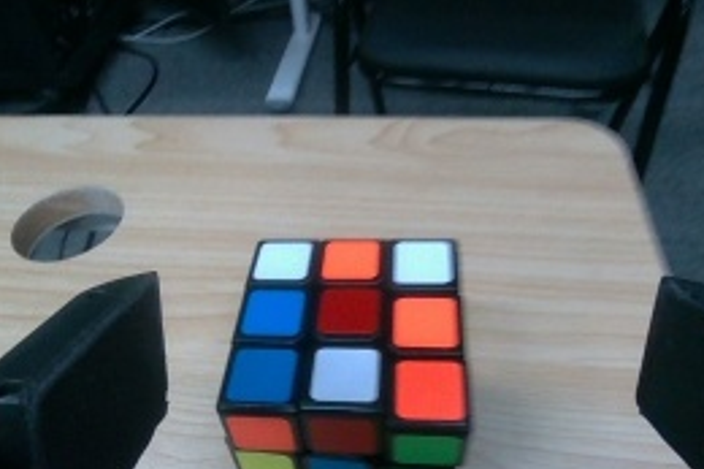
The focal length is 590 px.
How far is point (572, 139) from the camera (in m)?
0.278
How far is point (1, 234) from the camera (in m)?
0.262
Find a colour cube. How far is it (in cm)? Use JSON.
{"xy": [345, 394], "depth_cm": 12.7}
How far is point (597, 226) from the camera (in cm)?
23.8
